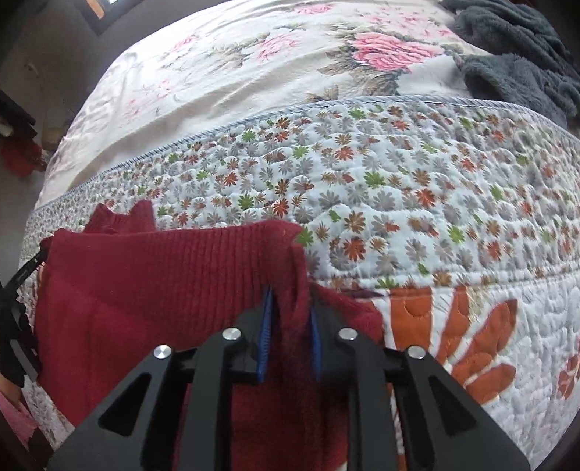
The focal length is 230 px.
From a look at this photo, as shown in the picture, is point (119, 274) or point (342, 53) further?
point (342, 53)

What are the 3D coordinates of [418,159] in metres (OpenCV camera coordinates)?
(0.082, -0.049, 0.122)

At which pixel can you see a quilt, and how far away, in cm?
(399, 187), 12.1 cm

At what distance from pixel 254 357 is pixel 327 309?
0.039 metres

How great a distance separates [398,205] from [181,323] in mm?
147

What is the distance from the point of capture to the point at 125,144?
25.7 centimetres

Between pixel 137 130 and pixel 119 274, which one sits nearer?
pixel 119 274

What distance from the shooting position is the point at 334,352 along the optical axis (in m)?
0.069

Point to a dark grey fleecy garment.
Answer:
(517, 59)

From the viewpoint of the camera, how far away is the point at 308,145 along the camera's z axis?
0.501 ft

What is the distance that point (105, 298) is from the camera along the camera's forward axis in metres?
0.140

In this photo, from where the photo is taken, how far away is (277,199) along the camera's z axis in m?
0.146

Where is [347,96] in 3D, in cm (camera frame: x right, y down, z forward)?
(4.8, -11.7, 16.0)

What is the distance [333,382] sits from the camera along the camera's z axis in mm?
61

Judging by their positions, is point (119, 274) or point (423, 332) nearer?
point (423, 332)

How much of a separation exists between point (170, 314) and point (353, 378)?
0.385 ft

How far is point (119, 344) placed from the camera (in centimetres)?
12.5

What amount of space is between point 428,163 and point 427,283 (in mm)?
76

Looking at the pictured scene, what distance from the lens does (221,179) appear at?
0.576 ft
